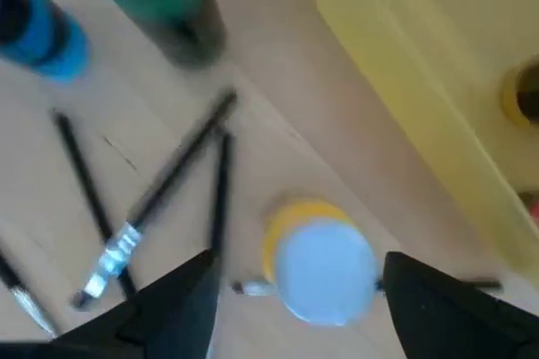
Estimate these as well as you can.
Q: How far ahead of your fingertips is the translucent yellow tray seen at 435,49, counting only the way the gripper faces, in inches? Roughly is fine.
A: About 4 inches along the axis.
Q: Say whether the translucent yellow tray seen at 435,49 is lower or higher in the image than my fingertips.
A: In the image, the translucent yellow tray seen at 435,49 appears higher than the fingertips.
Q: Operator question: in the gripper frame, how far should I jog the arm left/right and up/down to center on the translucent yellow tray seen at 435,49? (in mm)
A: The in-plane displacement from the gripper axis to the translucent yellow tray seen at 435,49 amounts to 72 millimetres to the right and 63 millimetres up.
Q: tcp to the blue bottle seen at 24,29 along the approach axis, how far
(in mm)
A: It's 61 millimetres.
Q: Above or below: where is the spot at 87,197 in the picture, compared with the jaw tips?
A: The spot at 87,197 appears above the jaw tips in the picture.
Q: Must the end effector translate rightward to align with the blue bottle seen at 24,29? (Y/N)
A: N.
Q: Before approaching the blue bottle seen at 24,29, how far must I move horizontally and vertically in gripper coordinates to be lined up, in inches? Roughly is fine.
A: The in-plane displacement from the gripper axis to the blue bottle seen at 24,29 amounts to 4 inches to the left and 3 inches up.
